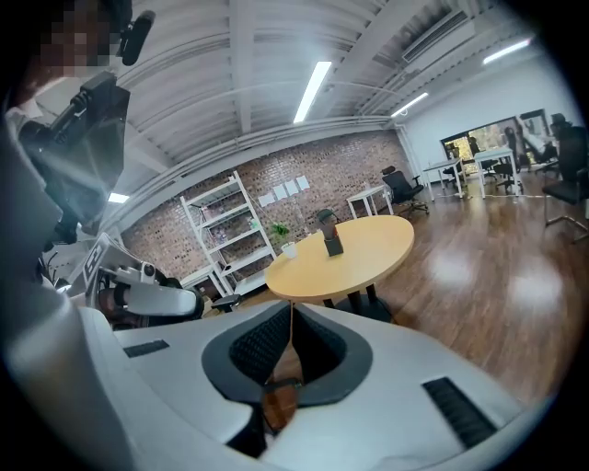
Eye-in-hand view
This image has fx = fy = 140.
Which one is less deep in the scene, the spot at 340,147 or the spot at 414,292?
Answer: spot at 414,292
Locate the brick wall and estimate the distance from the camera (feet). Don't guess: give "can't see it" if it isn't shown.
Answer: 323,166, 10 feet
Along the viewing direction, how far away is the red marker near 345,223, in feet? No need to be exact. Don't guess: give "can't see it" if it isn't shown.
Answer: can't see it
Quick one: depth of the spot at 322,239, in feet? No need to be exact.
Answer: 4
